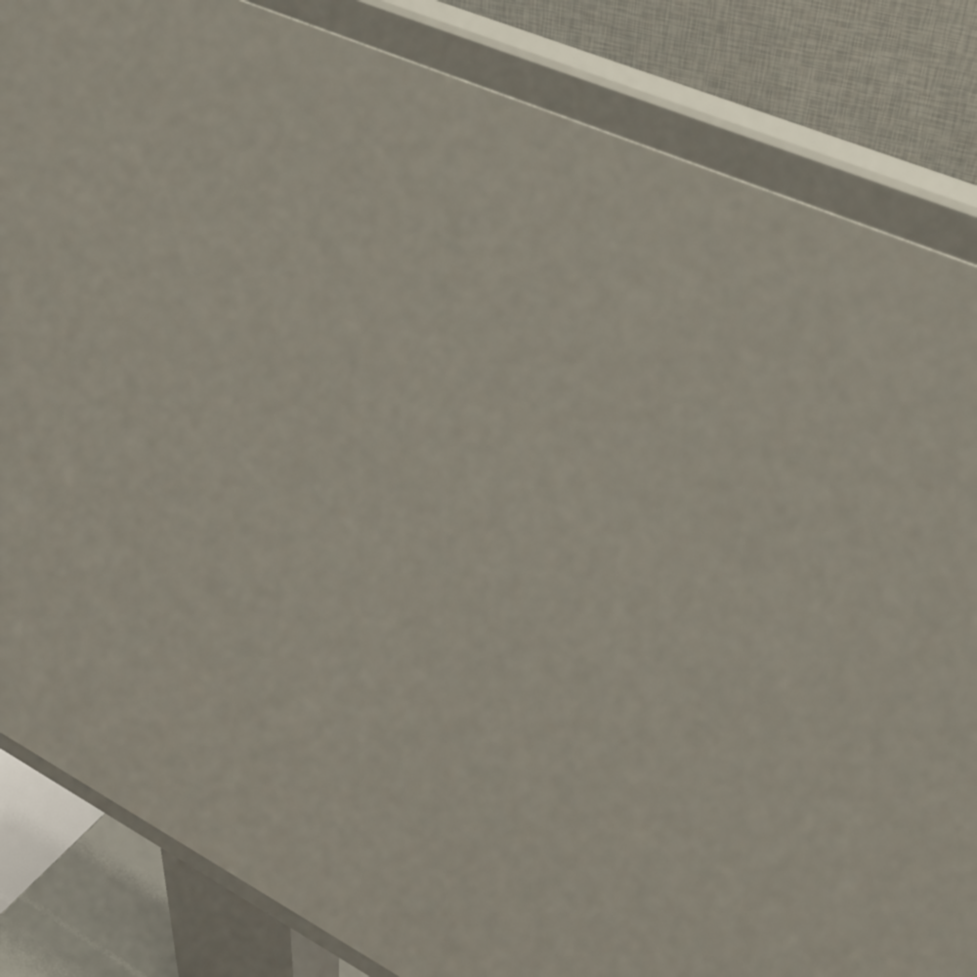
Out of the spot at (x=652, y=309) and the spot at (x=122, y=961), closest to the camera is the spot at (x=652, y=309).
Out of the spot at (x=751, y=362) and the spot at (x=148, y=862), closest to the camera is the spot at (x=751, y=362).
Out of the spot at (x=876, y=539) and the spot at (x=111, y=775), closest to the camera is the spot at (x=876, y=539).
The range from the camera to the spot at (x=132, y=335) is 39.7 cm.
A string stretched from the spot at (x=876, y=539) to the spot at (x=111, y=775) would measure 30.8 cm.
